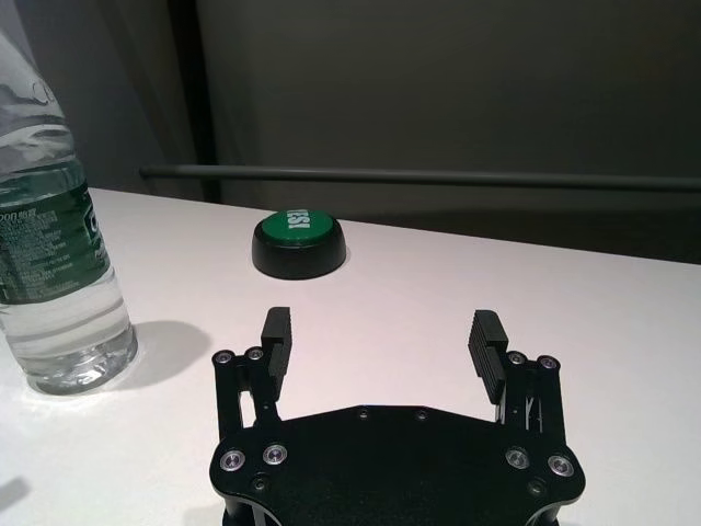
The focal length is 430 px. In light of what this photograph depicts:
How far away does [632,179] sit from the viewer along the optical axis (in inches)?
24.93

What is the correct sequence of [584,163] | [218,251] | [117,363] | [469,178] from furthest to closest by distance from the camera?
1. [584,163]
2. [469,178]
3. [218,251]
4. [117,363]

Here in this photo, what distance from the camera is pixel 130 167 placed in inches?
26.95

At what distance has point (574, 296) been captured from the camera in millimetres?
329

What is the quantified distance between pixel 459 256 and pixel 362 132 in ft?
1.626

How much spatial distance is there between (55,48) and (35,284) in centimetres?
46.6

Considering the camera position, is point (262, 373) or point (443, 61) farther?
point (443, 61)

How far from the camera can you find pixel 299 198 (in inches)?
35.69

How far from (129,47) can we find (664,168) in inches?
35.94

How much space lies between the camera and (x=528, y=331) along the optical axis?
0.294 meters

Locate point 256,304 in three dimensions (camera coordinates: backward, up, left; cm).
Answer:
(-32.6, -2.8, 7.2)

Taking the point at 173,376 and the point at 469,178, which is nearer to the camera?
the point at 173,376

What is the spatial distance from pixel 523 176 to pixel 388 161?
26.0 centimetres

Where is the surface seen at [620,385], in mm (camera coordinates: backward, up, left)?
(-251, -69, -157)

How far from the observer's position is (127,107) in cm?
66.7

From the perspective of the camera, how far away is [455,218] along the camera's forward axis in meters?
0.878

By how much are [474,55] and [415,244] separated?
0.478 meters

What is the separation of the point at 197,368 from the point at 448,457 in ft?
0.678

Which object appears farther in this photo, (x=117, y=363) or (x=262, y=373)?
(x=117, y=363)

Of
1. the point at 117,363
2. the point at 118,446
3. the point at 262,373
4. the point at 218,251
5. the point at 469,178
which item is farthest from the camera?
the point at 469,178

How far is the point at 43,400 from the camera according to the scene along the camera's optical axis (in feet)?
0.806

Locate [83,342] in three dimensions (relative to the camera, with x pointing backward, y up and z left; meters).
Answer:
(-0.239, -0.042, 0.150)

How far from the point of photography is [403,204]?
879 millimetres
